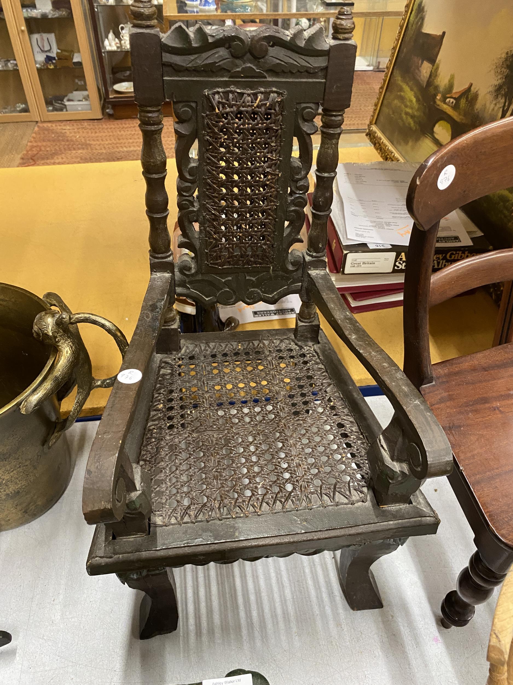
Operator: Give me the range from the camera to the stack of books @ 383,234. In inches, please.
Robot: Around 44.6 inches.
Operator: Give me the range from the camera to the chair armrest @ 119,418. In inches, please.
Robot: Around 26.6 inches.
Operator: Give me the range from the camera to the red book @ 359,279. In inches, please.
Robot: Around 45.8 inches.
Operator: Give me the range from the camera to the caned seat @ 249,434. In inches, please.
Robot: Around 32.4 inches.
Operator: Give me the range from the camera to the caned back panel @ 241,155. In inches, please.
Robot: Around 31.9 inches.
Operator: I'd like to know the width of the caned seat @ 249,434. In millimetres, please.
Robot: Around 280 millimetres.
